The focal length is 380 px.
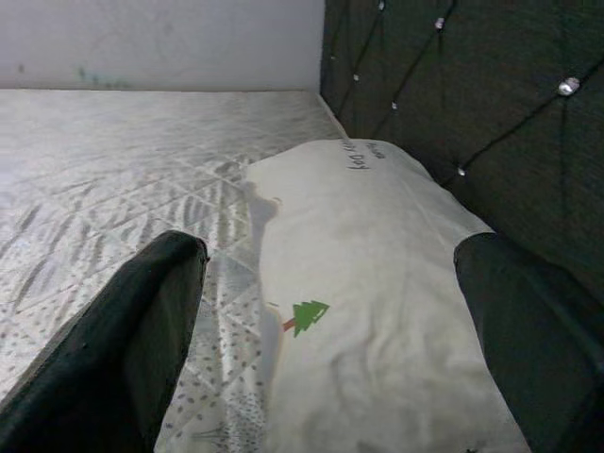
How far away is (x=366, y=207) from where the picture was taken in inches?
19.75

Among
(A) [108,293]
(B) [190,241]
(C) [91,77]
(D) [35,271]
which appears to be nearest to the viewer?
(A) [108,293]

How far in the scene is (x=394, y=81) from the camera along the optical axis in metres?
0.796

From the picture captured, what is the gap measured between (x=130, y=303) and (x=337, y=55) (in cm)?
124.1

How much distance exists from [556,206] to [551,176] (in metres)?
0.033

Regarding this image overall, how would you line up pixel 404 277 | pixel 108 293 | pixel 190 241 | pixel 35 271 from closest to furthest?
pixel 108 293 < pixel 190 241 < pixel 404 277 < pixel 35 271

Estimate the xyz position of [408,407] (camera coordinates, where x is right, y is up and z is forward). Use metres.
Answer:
(0.096, -0.166, 0.348)

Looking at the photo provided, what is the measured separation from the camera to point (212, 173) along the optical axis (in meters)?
0.910

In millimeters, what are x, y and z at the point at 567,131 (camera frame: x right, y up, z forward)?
(279, 97, 403)

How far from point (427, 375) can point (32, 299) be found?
0.558 metres

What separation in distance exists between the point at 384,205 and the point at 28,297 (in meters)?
0.536

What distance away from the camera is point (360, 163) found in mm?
602

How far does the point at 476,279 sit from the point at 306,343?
32.6cm

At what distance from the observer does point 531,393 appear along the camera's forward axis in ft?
0.245

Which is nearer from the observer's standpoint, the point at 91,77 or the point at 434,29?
the point at 434,29

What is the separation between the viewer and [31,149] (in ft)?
3.150

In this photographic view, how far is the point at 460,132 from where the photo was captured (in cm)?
58.8

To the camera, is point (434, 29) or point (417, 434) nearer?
point (417, 434)

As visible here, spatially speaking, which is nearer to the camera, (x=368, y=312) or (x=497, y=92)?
(x=368, y=312)

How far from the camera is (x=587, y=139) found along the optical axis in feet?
1.251

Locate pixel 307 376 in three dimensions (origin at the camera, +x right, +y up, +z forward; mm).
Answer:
(5, -149, 377)

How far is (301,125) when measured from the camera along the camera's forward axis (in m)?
1.173

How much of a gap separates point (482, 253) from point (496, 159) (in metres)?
0.480
